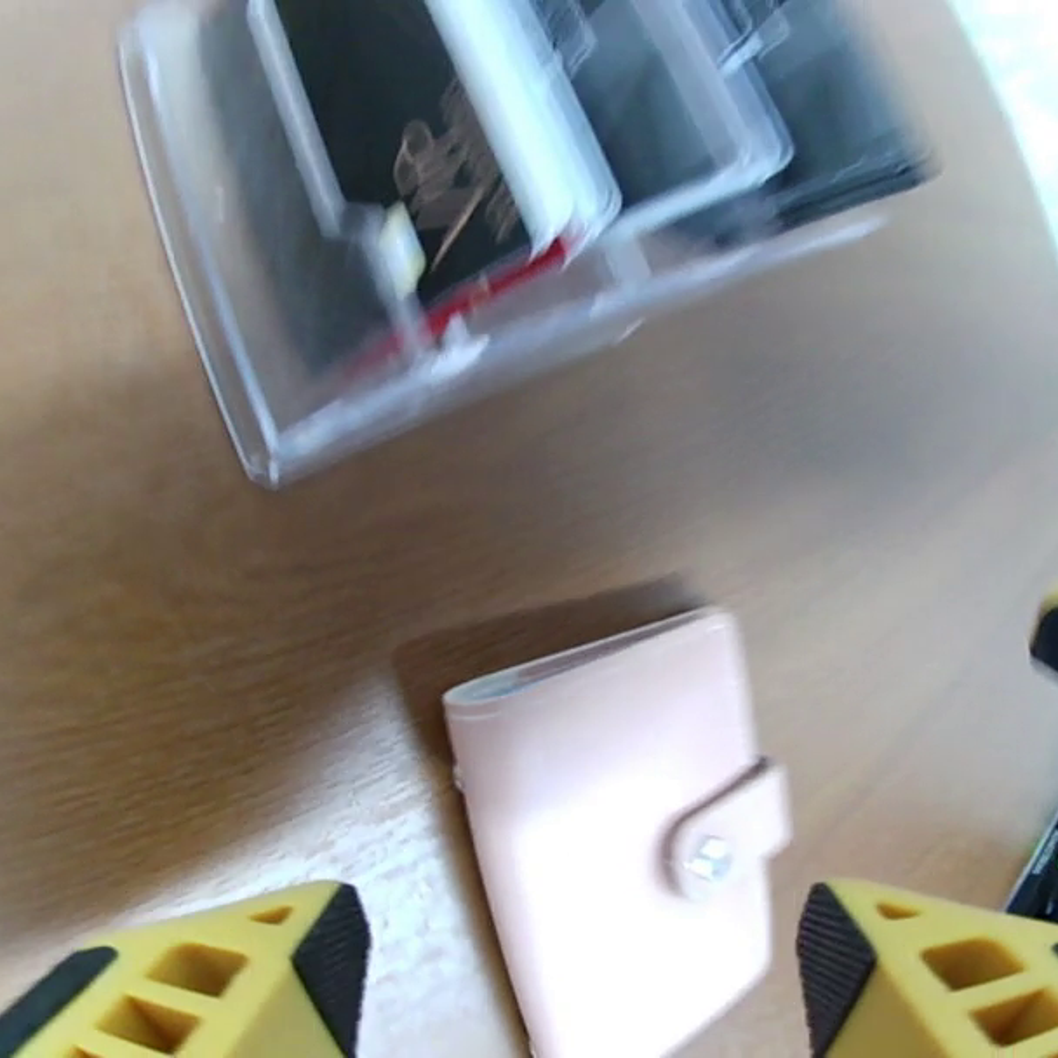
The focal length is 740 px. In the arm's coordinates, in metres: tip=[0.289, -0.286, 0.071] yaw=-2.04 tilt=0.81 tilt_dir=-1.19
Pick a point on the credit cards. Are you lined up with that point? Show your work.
Credit cards: at (435, 159)
Where the gripper would land, going straight down: (442, 815)
Offset right in the image ≈ -0.027 m
Offset up in the image ≈ 0.100 m
Image right, in the arm's axes = (cos(yaw), sin(yaw)) = (cos(-2.04), sin(-2.04)) = (-0.452, -0.892)
Image up, in the arm's axes = (-sin(yaw), cos(yaw)) = (0.892, -0.452)
Move = offset right × image right + offset up × image up = -0.027 × (-0.452, -0.892) + 0.100 × (0.892, -0.452) = (0.101, -0.021) m
New position = tip + move = (0.289, -0.286) + (0.101, -0.021) = (0.390, -0.307) m
Length of the move = √(0.101² + (-0.021)²) = 0.103 m
Lined up (within 0.02 m)? 0.103 ≥ 0.02, so no
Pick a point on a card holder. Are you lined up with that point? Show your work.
Card holder: at (618, 837)
Where the gripper would land, going straight down: (442, 815)
Offset right in the image ≈ 0.035 m
Offset up in the image ≈ -0.008 m
Image right, in the arm's axes = (cos(yaw), sin(yaw)) = (cos(-2.04), sin(-2.04)) = (-0.452, -0.892)
Image up, in the arm's axes = (-sin(yaw), cos(yaw)) = (0.892, -0.452)
Move = offset right × image right + offset up × image up = 0.035 × (-0.452, -0.892) + (-0.008) × (0.892, -0.452) = (-0.023, -0.028) m
New position = tip + move = (0.289, -0.286) + (-0.023, -0.028) = (0.266, -0.314) m
Length of the move = √((-0.023)² + (-0.028)²) = 0.036 m
Lined up (within 0.02 m)? 0.036 ≥ 0.02, so no
